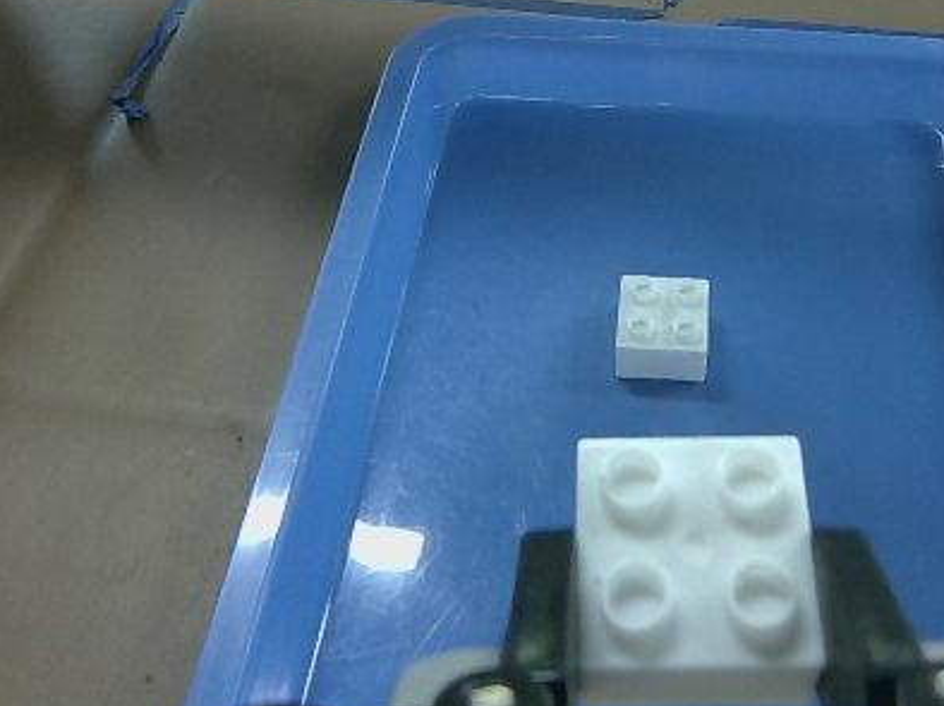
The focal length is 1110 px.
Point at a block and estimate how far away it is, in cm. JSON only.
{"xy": [693, 558], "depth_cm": 14.6}
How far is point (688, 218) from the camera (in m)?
0.45
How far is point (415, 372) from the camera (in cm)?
40.2
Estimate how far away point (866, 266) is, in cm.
43.5
